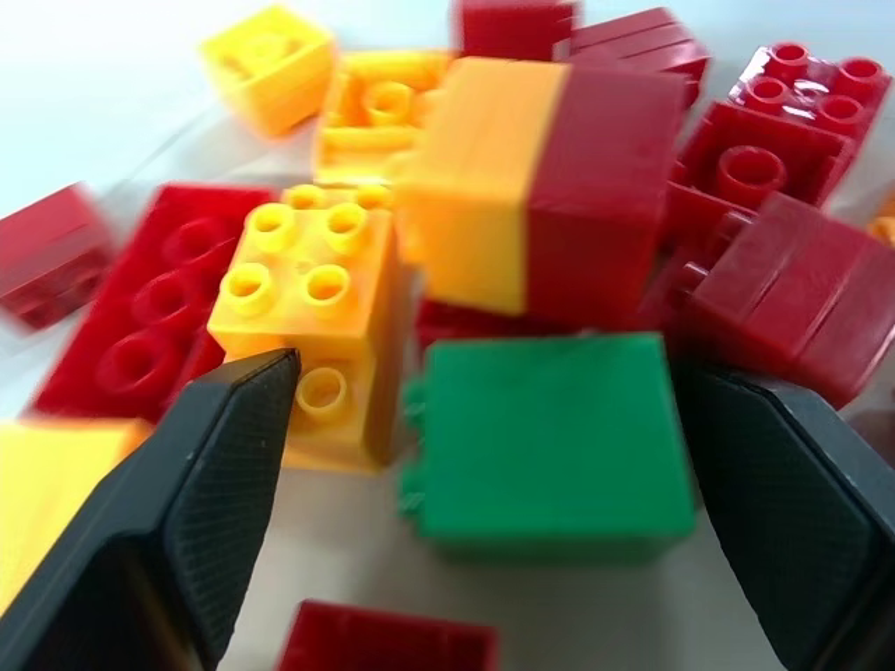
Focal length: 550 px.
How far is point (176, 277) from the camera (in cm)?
11.5
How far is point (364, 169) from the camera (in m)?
0.135
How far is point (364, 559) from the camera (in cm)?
10.0
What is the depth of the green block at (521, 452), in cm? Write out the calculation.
Actual span ≈ 3.9 cm
Edge pixels: (419, 457), (683, 446)
Span in the image = sqrt((683 - 419)^2 + (457 - 446)^2) = 264 px
Distance from the camera = focal length * actual span / span in the image = 550 * 3.9 / 264 = 8.1 cm
